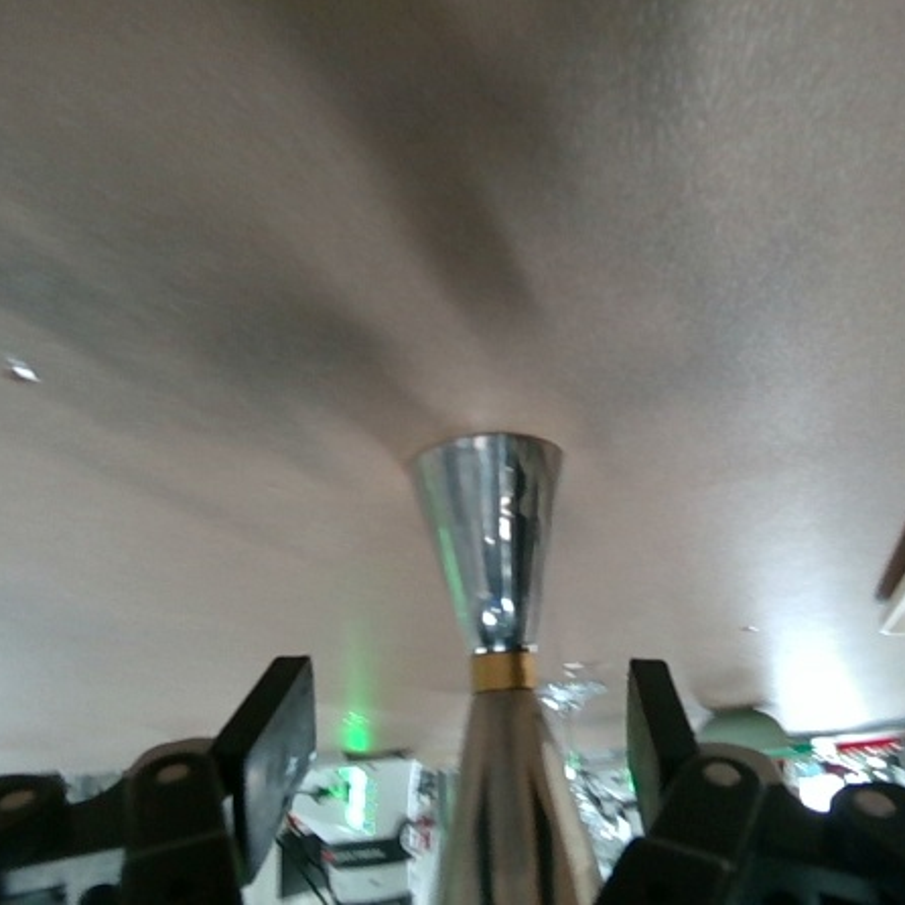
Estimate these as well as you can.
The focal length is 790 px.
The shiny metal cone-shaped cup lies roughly 26 millimeters from the fingertips.
